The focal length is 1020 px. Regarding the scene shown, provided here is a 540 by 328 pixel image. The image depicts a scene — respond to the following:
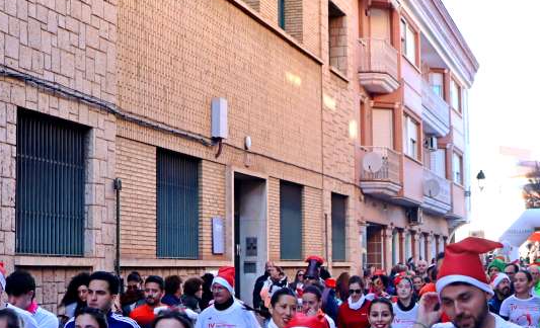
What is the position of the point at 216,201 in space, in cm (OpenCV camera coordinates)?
(-101, 72, 1919)

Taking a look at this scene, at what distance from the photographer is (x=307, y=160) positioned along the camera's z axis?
24.5 metres

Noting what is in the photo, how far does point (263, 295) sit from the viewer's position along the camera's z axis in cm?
1465

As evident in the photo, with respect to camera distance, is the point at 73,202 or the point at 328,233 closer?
the point at 73,202

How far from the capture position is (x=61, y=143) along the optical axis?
14117 millimetres

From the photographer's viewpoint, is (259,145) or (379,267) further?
(379,267)

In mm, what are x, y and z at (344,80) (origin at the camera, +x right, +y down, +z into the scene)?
(2062, -2295, 28034)

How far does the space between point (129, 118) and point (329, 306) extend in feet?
14.0

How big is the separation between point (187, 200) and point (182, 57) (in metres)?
2.56

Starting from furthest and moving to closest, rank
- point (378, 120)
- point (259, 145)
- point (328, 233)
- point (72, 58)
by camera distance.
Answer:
1. point (378, 120)
2. point (328, 233)
3. point (259, 145)
4. point (72, 58)

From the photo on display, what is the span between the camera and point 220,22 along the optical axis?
1962cm

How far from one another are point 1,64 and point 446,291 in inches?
356

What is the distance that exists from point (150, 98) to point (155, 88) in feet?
0.84

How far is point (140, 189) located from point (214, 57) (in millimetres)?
4075

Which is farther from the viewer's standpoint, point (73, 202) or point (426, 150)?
point (426, 150)

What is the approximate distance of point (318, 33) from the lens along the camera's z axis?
2597 centimetres

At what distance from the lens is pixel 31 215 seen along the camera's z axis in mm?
13361

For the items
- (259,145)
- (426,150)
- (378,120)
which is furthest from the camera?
(426,150)

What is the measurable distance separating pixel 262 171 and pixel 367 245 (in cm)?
1049

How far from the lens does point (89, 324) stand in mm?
6184

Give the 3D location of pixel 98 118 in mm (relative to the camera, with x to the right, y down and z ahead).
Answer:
(-2473, -650, 14806)

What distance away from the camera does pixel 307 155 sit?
24469mm

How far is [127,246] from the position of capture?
15569 millimetres
